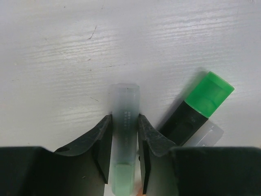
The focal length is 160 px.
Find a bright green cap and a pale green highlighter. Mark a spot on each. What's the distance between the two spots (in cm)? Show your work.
Bright green cap: at (209, 94), depth ≈ 12.6 cm
Pale green highlighter: at (125, 100), depth ≈ 13.6 cm
Offset across the image ≈ 6.6 cm
Depth offset = 13.6 − 12.6 = 1.0 cm
Distance = √(offset across the image² + depth offset²) = √(6.6² + 1.0²) = 6.7 cm
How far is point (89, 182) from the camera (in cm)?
7.2
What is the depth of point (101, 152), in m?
0.089
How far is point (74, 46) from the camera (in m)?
0.128
